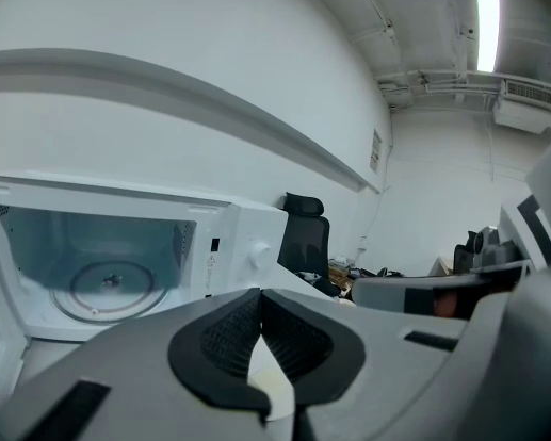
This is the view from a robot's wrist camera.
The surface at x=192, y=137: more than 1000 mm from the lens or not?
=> No
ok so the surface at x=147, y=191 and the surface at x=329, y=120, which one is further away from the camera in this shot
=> The surface at x=329, y=120
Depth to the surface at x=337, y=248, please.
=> Approximately 2153 mm
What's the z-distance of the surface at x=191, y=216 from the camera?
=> Approximately 195 mm
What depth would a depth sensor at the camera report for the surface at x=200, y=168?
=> Approximately 786 mm
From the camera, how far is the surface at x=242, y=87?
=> Approximately 663 mm
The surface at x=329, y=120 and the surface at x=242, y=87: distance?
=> Approximately 822 mm
